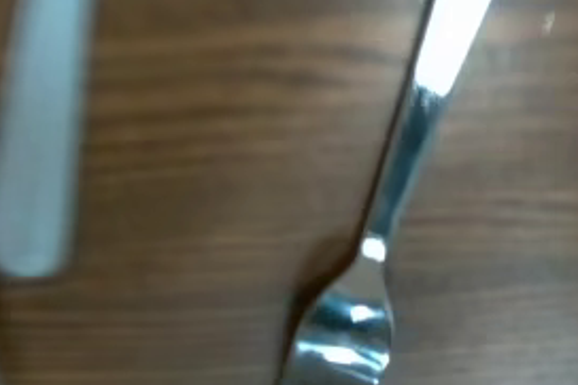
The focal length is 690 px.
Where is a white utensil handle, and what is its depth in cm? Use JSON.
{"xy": [26, 211], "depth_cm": 18.8}
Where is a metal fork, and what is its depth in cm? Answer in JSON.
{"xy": [343, 332], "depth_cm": 20.1}
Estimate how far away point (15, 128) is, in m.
0.181
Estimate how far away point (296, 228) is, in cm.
19.3
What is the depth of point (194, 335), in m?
0.204
